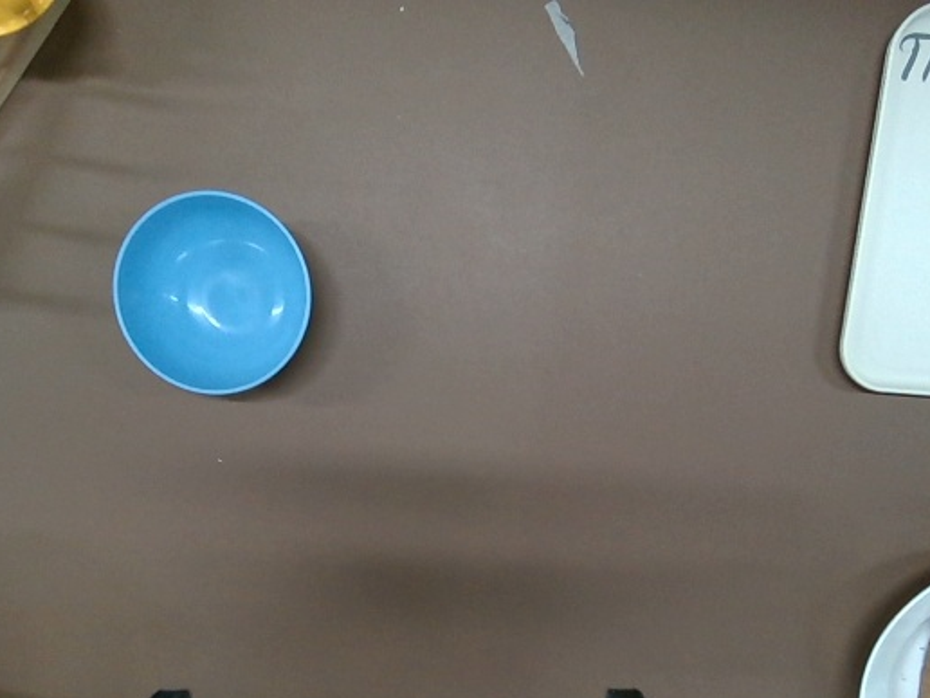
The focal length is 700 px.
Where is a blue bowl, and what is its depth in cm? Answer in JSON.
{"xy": [211, 293], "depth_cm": 50.5}
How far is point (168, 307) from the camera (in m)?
0.497
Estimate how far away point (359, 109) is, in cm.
49.4
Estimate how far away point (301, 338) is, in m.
0.473
